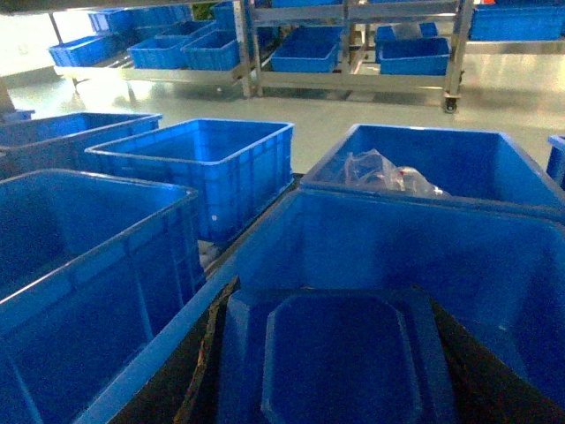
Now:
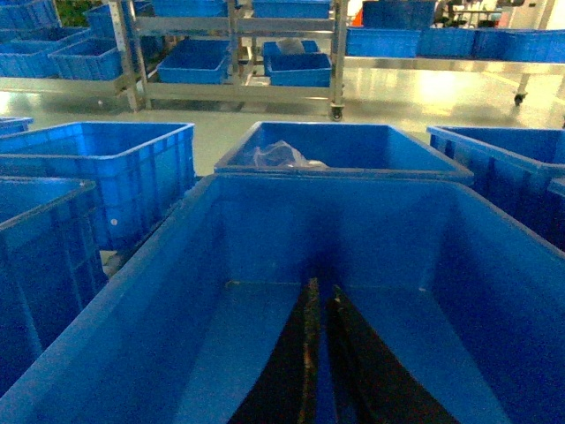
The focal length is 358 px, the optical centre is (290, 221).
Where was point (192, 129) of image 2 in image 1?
[291, 129]
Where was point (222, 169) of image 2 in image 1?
[306, 185]
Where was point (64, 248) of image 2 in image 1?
[170, 247]
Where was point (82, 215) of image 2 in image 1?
[186, 219]
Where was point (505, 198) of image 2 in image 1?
out of view
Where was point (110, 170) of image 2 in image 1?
[214, 174]
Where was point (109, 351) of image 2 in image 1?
hidden
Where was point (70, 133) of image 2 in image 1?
[189, 129]
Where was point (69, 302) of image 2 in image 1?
[172, 288]
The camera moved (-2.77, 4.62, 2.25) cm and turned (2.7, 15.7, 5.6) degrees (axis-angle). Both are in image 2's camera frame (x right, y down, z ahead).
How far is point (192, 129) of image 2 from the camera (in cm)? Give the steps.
Match in image 1: (291, 129)
Lens distortion: small
Without the rotation = (291, 129) rotated by (-2.7, -15.7, -5.6) degrees = (183, 149)
Disparity in y = 149 - 129 = 20 px
Pixels from centre = 149 - 221 = -72 px
Depth = (focal length × move down - pixels from centre × move ahead) / disparity = (358 × 4.62 - (-72) × 2.25) / 20 = (1653.96 - (-162)) / 20 = 1815.96 / 20 = 90.8 cm
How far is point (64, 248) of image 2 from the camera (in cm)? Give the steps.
Match in image 1: (170, 247)
Lens distortion: small
Without the rotation = (170, 247) rotated by (-2.7, -15.7, -5.6) degrees = (50, 288)
Disparity in y = 288 - 248 = 40 px
Pixels from centre = 288 - 221 = 67 px
Depth = (focal length × move down - pixels from centre × move ahead) / disparity = (358 × 4.62 - 67 × 2.25) / 40 = (1653.96 - 150.75) / 40 = 1503.21 / 40 = 37.6 cm
